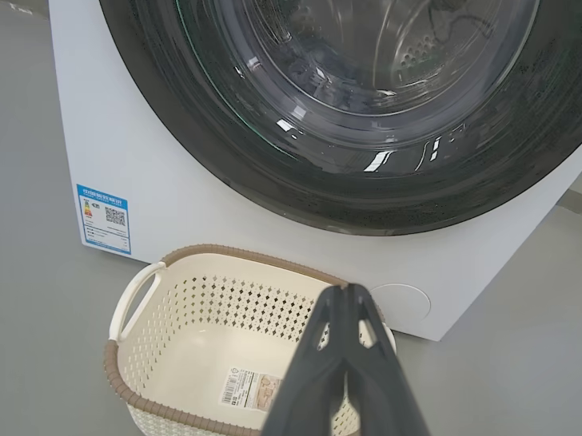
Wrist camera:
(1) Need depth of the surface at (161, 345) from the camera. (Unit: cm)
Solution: 51.6 centimeters
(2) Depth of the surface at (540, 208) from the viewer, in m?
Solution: 0.420 meters
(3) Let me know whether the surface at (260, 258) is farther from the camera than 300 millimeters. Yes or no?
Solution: yes
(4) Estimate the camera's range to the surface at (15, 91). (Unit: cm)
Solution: 88.9 centimeters
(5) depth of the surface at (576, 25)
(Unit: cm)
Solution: 27.6 centimeters
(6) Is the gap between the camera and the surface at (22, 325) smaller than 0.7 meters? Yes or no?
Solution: yes
